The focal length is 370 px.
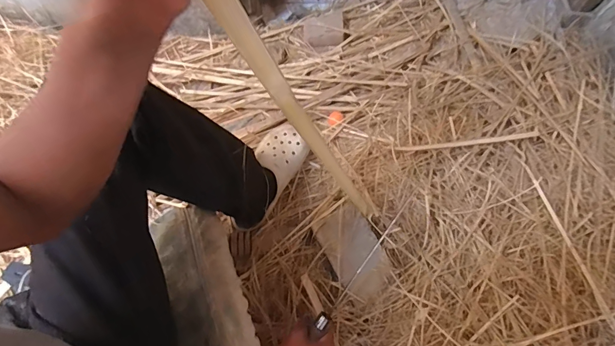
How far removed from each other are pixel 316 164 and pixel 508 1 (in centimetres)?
66.2

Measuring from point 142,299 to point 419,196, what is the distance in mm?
578

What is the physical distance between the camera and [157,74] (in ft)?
3.003

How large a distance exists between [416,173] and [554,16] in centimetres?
57.1

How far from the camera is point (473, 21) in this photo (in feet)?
3.199

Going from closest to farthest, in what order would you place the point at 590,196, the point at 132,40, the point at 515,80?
the point at 132,40 < the point at 590,196 < the point at 515,80

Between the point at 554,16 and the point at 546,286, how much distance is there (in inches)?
27.44

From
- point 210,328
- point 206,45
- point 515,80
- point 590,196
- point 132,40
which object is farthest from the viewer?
point 206,45

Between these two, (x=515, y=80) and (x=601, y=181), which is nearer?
(x=601, y=181)

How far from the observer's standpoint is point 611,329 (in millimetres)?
623

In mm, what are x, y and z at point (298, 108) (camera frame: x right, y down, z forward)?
(-10, -71, 412)

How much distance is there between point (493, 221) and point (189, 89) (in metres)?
0.752

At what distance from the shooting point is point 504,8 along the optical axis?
0.965 metres

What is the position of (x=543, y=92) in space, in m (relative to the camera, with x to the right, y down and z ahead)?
(0.527, -0.181, 0.836)

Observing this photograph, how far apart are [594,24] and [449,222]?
2.255 ft

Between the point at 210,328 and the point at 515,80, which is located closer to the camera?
the point at 210,328

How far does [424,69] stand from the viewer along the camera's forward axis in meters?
0.906

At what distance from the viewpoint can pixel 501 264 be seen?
0.694 metres

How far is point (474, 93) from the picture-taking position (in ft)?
2.817

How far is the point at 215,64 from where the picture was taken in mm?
949

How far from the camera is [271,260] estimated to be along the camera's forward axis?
0.767m

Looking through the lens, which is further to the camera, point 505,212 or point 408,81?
point 408,81

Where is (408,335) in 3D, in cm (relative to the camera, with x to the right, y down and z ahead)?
(17.7, 28.6, 65.7)
